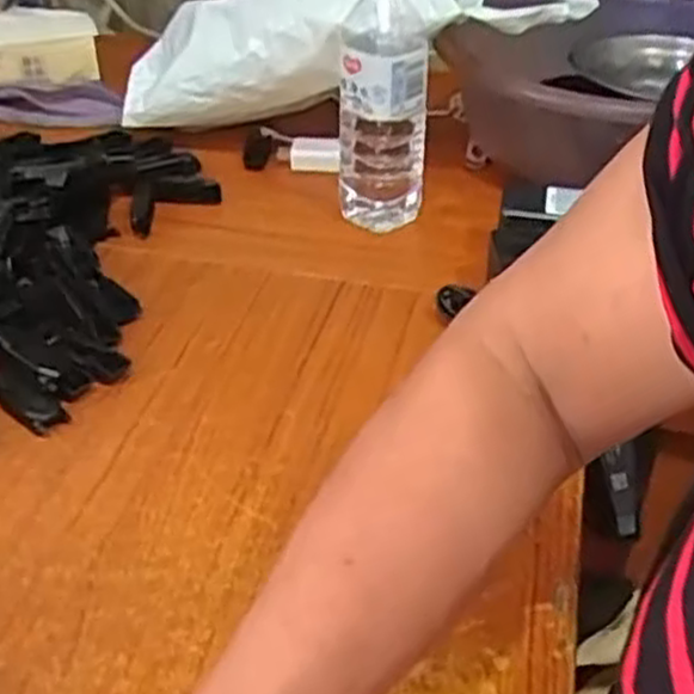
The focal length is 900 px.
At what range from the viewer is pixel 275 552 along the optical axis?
18.63 inches

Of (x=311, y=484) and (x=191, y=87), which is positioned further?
(x=191, y=87)

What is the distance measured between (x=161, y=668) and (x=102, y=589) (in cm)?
5.8

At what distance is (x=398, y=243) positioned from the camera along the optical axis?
29.10 inches

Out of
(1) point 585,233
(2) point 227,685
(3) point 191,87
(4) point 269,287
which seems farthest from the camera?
(3) point 191,87

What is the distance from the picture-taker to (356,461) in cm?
33.4

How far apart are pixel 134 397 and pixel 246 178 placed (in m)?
0.31

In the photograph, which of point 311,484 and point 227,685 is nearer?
point 227,685

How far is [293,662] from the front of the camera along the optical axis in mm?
286

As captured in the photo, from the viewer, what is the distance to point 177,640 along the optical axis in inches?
16.92

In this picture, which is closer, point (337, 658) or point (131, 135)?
point (337, 658)

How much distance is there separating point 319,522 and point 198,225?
0.47m

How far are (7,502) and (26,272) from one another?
21.5cm

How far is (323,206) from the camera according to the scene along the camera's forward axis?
780 mm

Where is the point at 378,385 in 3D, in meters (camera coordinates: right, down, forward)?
(0.020, 0.025, 0.586)

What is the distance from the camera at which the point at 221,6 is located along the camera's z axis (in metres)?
0.79

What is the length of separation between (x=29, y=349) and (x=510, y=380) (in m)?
0.36

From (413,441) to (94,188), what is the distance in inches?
19.61

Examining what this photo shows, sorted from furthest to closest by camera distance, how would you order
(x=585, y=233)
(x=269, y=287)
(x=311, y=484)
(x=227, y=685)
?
(x=269, y=287), (x=311, y=484), (x=585, y=233), (x=227, y=685)

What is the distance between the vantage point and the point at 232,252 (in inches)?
27.81

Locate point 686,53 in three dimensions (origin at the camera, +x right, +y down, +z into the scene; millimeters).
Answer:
(344, -298, 897)

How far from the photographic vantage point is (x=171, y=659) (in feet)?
1.38

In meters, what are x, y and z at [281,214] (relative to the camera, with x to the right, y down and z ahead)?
(-0.055, -0.112, 0.766)
